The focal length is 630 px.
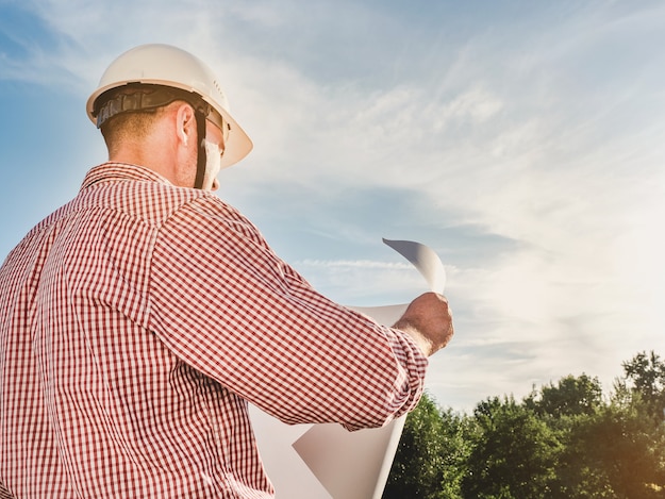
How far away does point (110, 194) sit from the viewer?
6.58ft

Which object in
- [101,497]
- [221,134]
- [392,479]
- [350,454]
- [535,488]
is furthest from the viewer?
[535,488]

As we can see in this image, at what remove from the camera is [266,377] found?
179cm

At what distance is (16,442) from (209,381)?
659 millimetres

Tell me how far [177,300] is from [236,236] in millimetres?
257

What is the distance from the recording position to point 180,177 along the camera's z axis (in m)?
2.41

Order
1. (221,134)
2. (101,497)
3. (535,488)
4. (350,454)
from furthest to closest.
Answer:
(535,488) > (350,454) > (221,134) > (101,497)

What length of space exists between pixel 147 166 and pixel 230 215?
0.57 metres

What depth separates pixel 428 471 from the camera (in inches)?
1341

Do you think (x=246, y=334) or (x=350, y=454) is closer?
(x=246, y=334)

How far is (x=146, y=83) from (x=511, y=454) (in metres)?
43.2

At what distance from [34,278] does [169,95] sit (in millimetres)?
884

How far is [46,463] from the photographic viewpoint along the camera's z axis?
193 centimetres

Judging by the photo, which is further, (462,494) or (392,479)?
(462,494)

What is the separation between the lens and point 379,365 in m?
1.85

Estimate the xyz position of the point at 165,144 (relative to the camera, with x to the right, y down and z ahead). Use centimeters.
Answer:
(-63, -40, 238)

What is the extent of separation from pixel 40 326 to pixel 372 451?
358 cm

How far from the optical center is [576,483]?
4398 cm

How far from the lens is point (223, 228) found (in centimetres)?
189

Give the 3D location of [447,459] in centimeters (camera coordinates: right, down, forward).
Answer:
(661, 1206, 3641)

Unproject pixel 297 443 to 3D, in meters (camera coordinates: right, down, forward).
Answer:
(-0.28, 1.55, 5.06)

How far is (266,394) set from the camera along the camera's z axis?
1796mm

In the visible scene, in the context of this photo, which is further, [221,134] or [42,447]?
[221,134]
